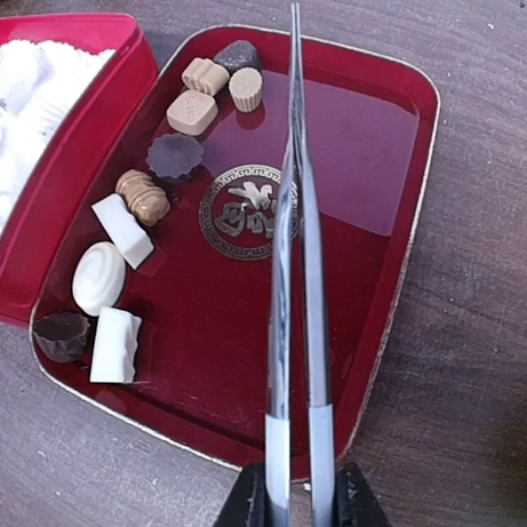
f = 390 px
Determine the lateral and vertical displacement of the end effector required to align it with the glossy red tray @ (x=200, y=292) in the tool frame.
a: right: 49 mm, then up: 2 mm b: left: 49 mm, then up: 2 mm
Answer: b
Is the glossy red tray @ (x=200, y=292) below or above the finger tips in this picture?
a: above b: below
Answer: a
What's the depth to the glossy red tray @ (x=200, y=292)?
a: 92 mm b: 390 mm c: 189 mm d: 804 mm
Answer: c
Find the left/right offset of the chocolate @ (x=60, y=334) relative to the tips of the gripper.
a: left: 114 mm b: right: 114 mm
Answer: a
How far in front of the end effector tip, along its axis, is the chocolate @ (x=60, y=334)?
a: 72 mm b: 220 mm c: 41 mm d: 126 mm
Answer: a
